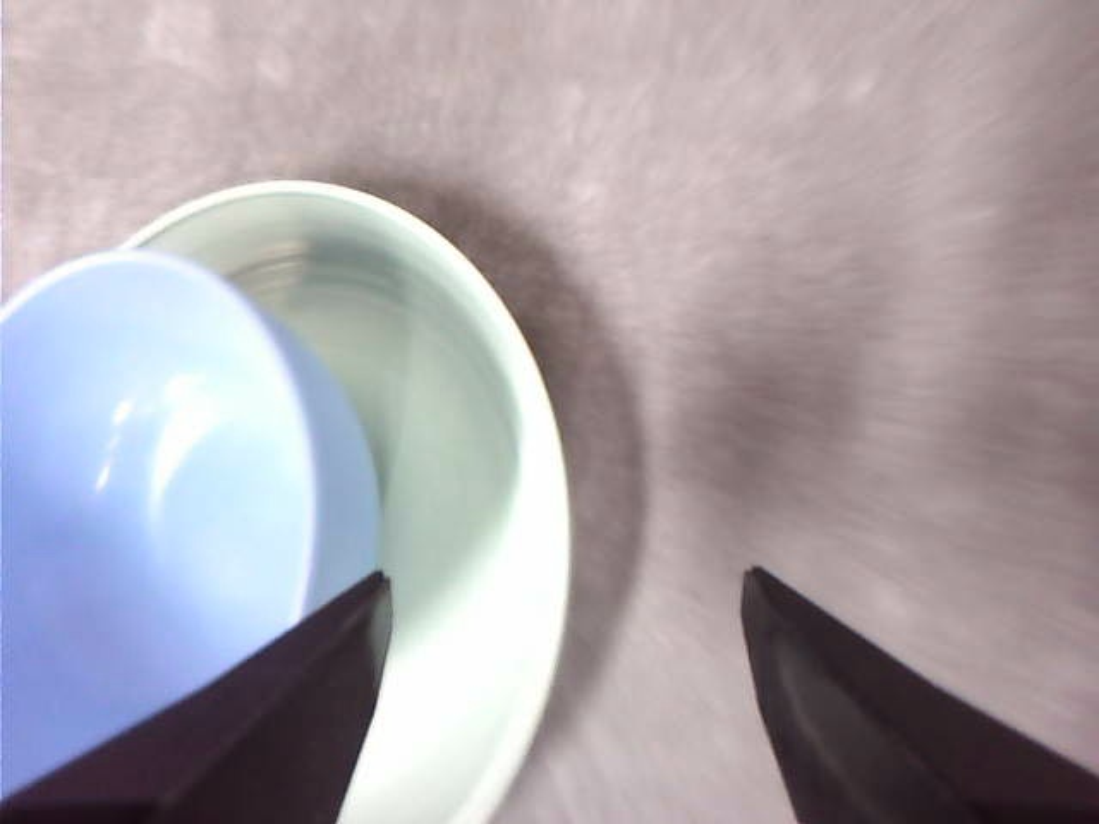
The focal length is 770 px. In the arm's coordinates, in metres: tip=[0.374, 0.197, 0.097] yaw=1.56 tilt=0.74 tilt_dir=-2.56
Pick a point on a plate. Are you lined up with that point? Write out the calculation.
Plate: pixel (490, 498)
Spot straight below the gripper: (696, 594)
Offset right in the image ≈ -0.051 m
Offset up in the image ≈ 0.023 m
Image right, in the arm's axes = (cos(yaw), sin(yaw)) = (cos(1.56), sin(1.56)) = (0.011, 1.000)
Image up, in the arm's axes = (-sin(yaw), cos(yaw)) = (-1.000, 0.011)
Move = offset right * image right + offset up * image up = -0.051 * (0.011, 1.000) + 0.023 * (-1.000, 0.011) = (-0.024, -0.051) m
Goal = tip + move = (0.374, 0.197) + (-0.024, -0.051) = (0.350, 0.146) m
Distance to move = sqrt((-0.024)^2 + (-0.051)^2) = 0.056 m
Lined up (within 0.02 m)? 0.056 >= 0.02, so no
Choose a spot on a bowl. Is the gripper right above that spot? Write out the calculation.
Bowl: pixel (157, 517)
Spot straight below the gripper: (696, 594)
Offset right in the image ≈ -0.157 m
Offset up in the image ≈ 0.021 m
Image right, in the arm's axes = (cos(yaw), sin(yaw)) = (cos(1.56), sin(1.56)) = (0.011, 1.000)
Image up, in the arm's axes = (-sin(yaw), cos(yaw)) = (-1.000, 0.011)
Move = offset right * image right + offset up * image up = -0.157 * (0.011, 1.000) + 0.021 * (-1.000, 0.011) = (-0.023, -0.157) m
Goal = tip + move = (0.374, 0.197) + (-0.023, -0.157) = (0.351, 0.040) m
Distance to move = sqrt((-0.023)^2 + (-0.157)^2) = 0.159 m
Lined up (within 0.02 m)? 0.159 >= 0.02, so no
